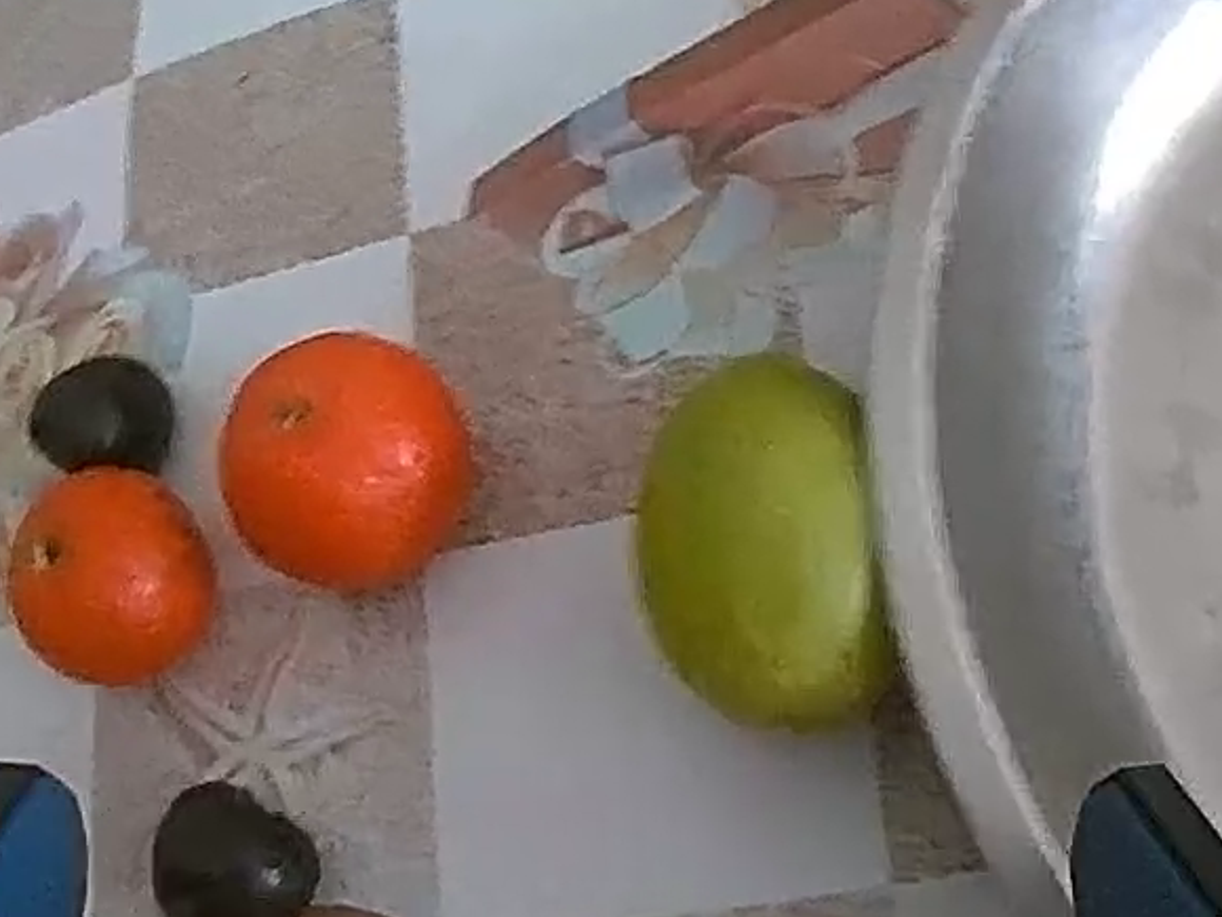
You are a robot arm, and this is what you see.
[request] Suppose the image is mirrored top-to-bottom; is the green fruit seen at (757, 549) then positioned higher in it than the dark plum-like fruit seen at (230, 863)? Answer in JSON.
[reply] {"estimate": "no"}
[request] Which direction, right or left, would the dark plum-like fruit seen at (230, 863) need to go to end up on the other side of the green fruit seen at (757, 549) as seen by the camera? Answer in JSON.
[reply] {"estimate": "right"}
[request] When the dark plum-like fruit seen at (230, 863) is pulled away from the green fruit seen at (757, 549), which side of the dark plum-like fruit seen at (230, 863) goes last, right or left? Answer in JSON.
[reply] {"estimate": "right"}
